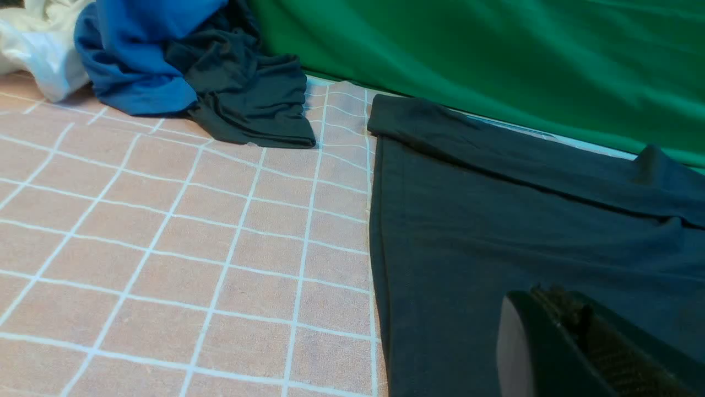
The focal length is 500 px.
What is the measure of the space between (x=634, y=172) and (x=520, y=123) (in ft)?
0.502

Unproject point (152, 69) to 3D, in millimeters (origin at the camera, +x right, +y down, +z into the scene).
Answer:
(-190, -127, 471)

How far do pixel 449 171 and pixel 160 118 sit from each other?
0.285m

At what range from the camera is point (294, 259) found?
1.143ft

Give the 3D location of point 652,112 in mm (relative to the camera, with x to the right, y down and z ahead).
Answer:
(400, -123, 670)

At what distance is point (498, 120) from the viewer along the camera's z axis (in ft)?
2.236

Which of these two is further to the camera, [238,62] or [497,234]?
[238,62]

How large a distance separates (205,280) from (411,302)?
0.442 feet

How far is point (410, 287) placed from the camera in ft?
1.141

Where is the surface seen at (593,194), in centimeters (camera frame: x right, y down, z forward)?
(25.5, -1.0, 53.2)

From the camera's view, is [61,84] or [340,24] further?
[340,24]

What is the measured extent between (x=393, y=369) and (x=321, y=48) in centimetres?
46.8

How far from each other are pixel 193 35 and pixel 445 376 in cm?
41.4

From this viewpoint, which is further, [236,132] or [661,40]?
[661,40]

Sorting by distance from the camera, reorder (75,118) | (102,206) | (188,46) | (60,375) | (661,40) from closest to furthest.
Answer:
(60,375)
(102,206)
(75,118)
(188,46)
(661,40)

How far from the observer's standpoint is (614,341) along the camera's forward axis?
0.309 ft

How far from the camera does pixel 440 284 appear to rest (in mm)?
359

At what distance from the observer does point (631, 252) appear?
46.2 centimetres

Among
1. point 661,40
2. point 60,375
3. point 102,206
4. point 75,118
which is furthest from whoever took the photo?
point 661,40

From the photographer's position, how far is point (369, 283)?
34.6 cm

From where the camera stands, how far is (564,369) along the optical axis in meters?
0.087

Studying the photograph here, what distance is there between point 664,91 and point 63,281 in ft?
2.321

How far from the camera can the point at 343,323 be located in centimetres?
31.0
